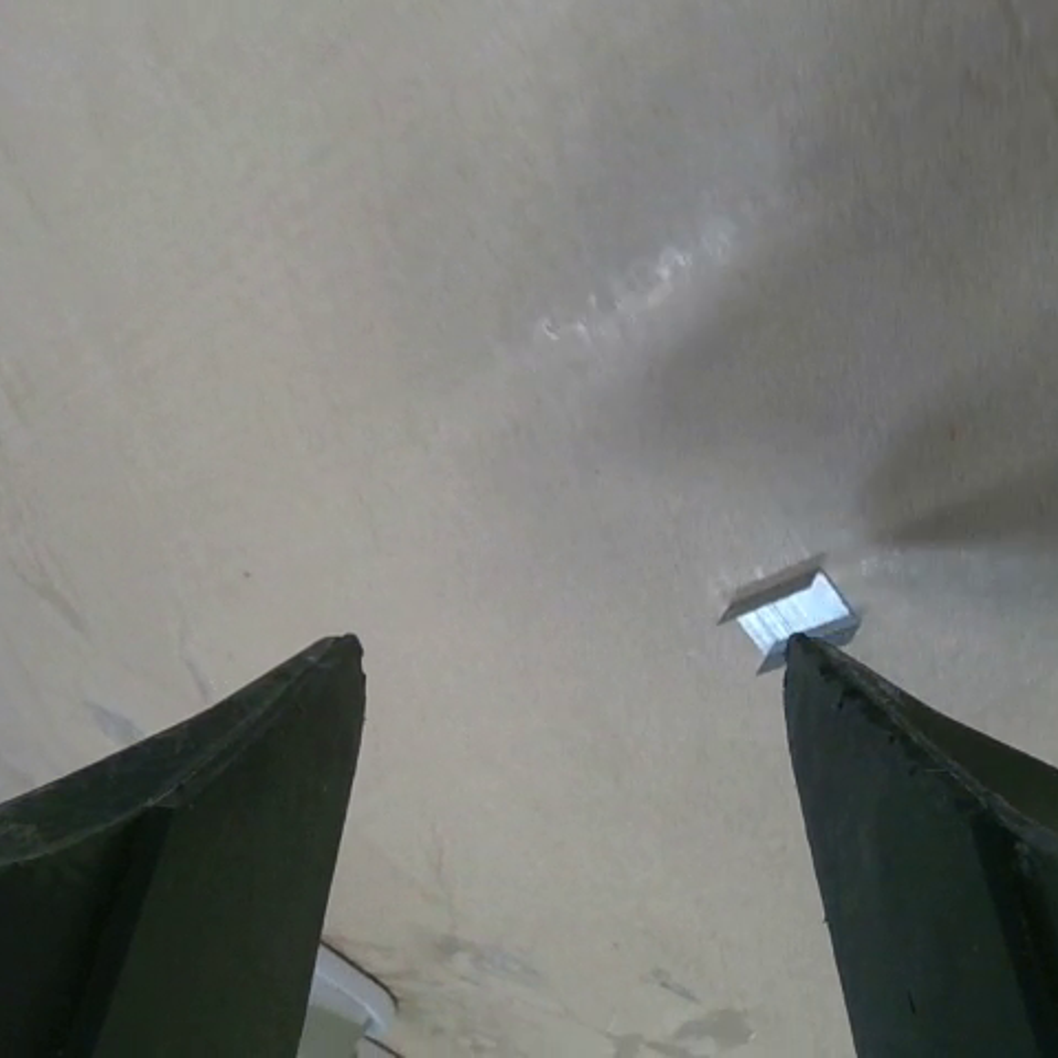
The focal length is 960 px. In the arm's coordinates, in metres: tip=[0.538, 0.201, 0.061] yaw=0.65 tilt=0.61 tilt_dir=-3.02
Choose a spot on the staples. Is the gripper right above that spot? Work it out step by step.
Staples: pixel (790, 607)
Spot straight below the gripper: (687, 582)
Offset right in the image ≈ 0.021 m
Offset up in the image ≈ 0.001 m
Image right, in the arm's axes = (cos(yaw), sin(yaw)) = (cos(0.65), sin(0.65)) = (0.796, 0.605)
Image up, in the arm's axes = (-sin(yaw), cos(yaw)) = (-0.605, 0.796)
Move = offset right · image right + offset up · image up = 0.021 · (0.796, 0.605) + 0.001 · (-0.605, 0.796) = (0.016, 0.014) m
New position = tip + move = (0.538, 0.201) + (0.016, 0.014) = (0.554, 0.215) m
Length of the move = √(0.016² + 0.014²) = 0.021 m
Lined up (within 0.02 m)? 0.021 ≥ 0.02, so no
